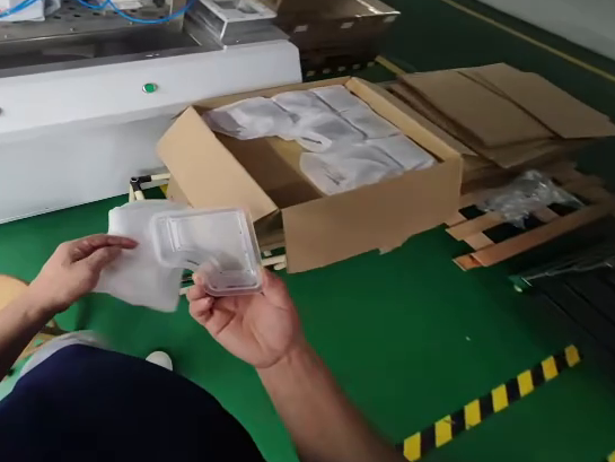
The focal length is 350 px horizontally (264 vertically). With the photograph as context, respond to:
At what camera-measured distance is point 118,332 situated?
1332 millimetres

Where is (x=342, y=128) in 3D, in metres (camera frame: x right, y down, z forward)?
(0.085, -0.309, 0.866)

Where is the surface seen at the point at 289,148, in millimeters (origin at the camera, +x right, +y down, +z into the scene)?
(-30, -243, 831)

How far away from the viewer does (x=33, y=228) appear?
1.325 m

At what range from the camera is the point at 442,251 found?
7.806 feet

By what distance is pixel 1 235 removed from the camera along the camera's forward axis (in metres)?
1.240

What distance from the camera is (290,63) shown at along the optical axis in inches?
36.01

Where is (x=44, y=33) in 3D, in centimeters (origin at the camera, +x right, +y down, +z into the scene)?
(-54.8, -57.4, 56.0)

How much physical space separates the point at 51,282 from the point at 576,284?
216.4cm

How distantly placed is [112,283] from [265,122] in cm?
56.2

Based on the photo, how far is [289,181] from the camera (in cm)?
73.3

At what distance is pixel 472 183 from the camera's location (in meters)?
1.948

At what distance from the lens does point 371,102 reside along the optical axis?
3.150 ft

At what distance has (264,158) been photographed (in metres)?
0.731
